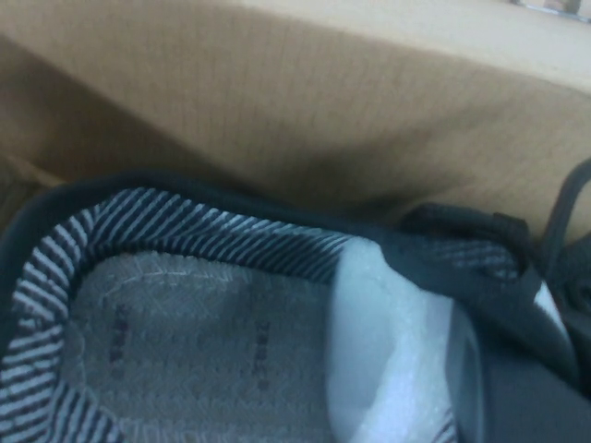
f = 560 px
By my estimate, point (346, 24) is 5 inches from the camera.
In the real scene, point (269, 36) and point (135, 66) are separated by 2 inches, point to point.
The camera is separated from point (37, 70) by 7 inches.
